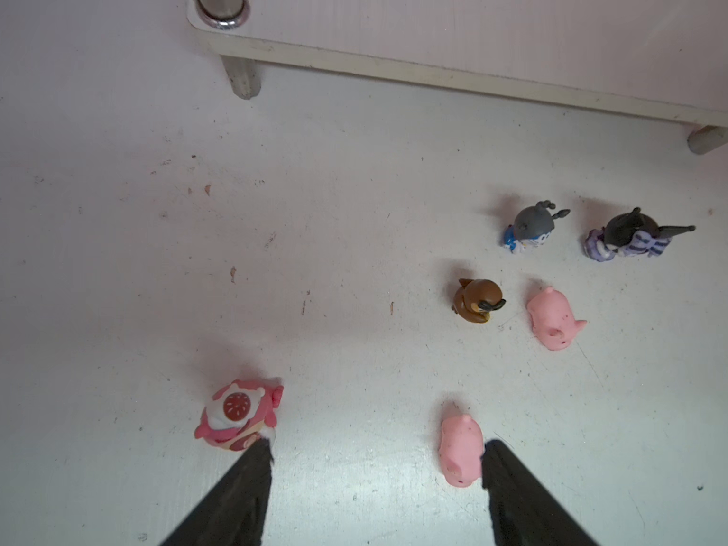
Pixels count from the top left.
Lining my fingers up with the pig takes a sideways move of 0.058 m right.
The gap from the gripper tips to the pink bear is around 0.102 m.
